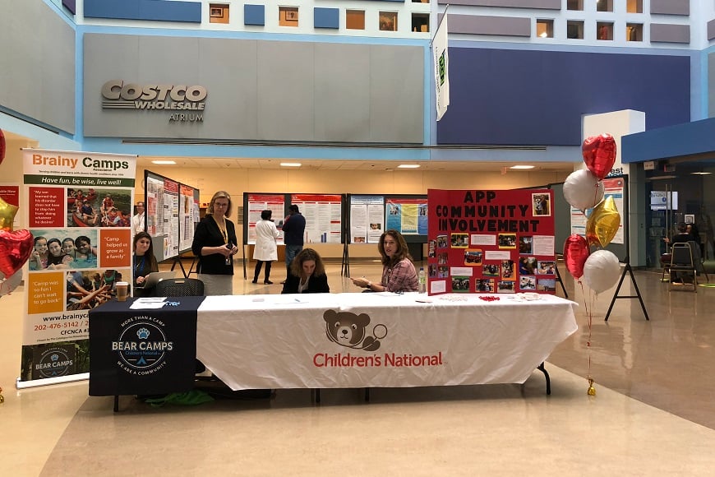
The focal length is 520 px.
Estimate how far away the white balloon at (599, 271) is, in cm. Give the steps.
Opposite edges: (601, 249), (601, 293)
Physical span: about 35.0 cm
Span in pixels = 293 - 249 = 44 px
Depth = focal length * physical span / span in pixels = 520 * 35.0 / 44 = 413.6 cm
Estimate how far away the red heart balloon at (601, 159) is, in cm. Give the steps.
Opposite edges: (600, 134), (600, 180)
Physical span: about 37.4 cm
Span in pixels = 180 - 134 = 46 px
Depth = focal length * physical span / span in pixels = 520 * 37.4 / 46 = 422.8 cm
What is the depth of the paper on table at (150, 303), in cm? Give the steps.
Opposite edges: (131, 304), (166, 302)
Physical span: about 24.7 cm
Span in pixels = sqrt((166 - 131)^2 + (304 - 302)^2) = 35 px
Depth = focal length * physical span / span in pixels = 520 * 24.7 / 35 = 367.0 cm
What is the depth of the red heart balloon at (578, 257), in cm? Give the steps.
Opposite edges: (584, 236), (571, 275)
Physical span: about 34.4 cm
Span in pixels = sqrt((584 - 571)^2 + (275 - 236)^2) = 41 px
Depth = focal length * physical span / span in pixels = 520 * 34.4 / 41 = 436.3 cm
